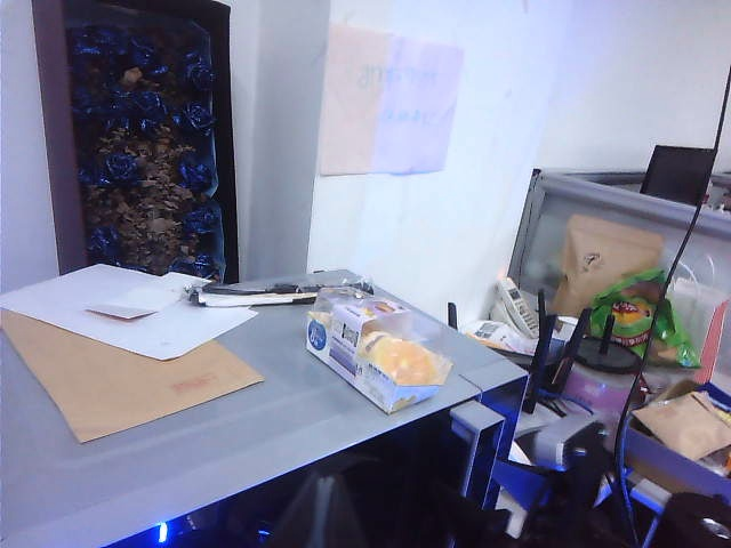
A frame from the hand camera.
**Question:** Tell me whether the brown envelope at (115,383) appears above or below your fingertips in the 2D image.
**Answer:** above

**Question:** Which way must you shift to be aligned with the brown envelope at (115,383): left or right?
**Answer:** left

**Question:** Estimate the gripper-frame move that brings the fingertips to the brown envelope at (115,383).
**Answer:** left 7.7 inches / down 7.5 inches / forward 9.8 inches

